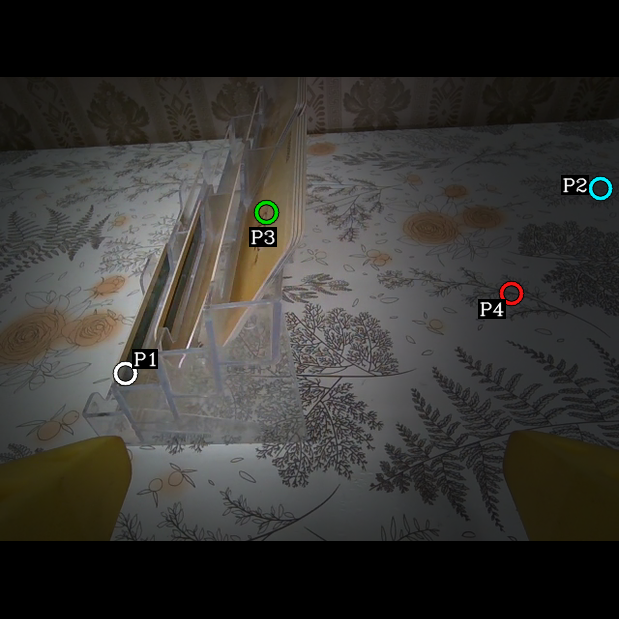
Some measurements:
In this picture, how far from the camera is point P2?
29.7 cm
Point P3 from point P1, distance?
8.3 cm
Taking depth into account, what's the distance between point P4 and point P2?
15.2 cm
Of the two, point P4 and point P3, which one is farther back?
point P4
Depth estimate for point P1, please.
14.7 cm
